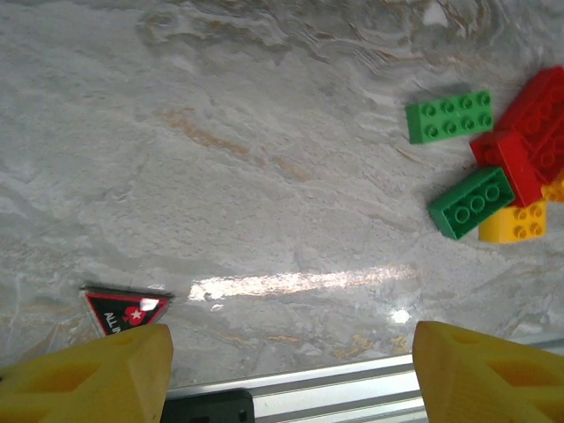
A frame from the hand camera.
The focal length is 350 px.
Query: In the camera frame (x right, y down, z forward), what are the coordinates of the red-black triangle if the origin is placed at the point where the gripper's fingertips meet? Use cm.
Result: (-12.7, 4.0, 16.5)
